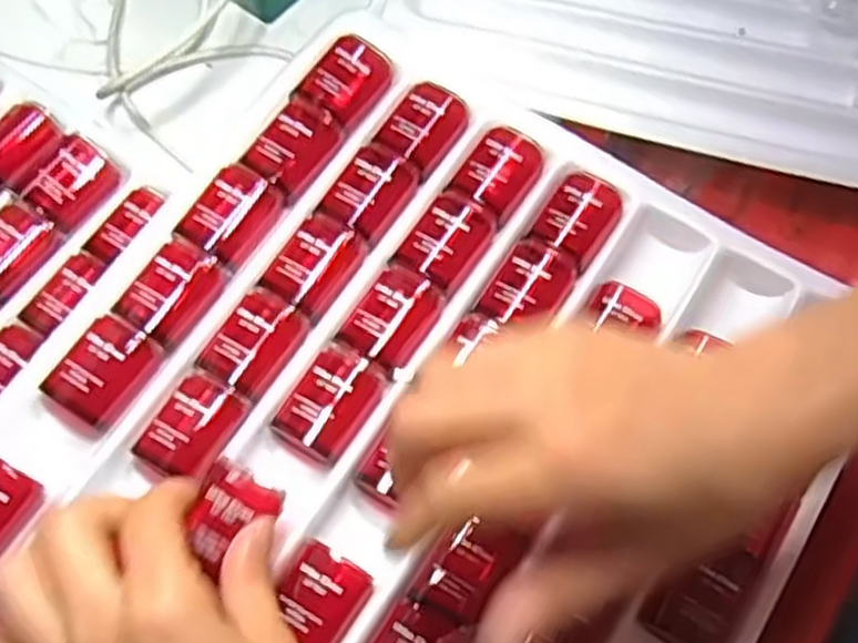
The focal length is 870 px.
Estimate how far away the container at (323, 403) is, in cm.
35.1
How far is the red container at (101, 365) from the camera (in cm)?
35.5
